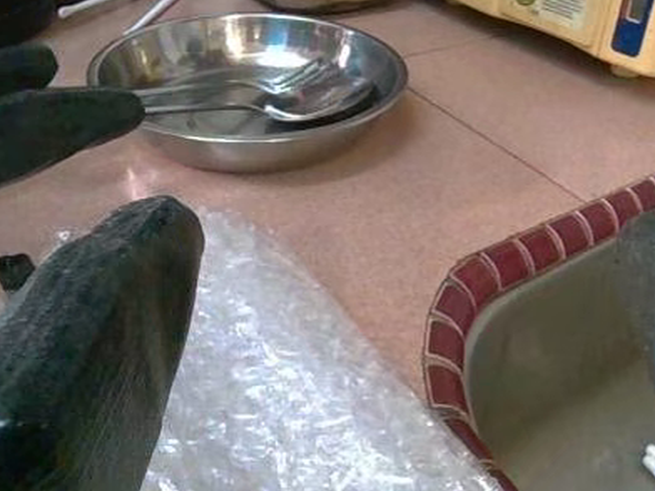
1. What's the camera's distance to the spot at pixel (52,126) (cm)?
23.0 centimeters
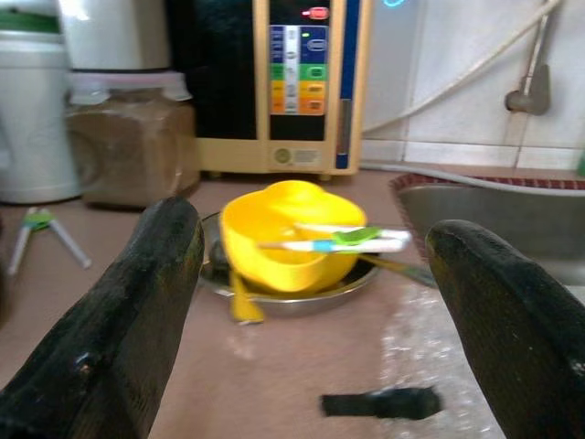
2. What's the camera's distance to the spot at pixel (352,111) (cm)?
45.9 centimeters
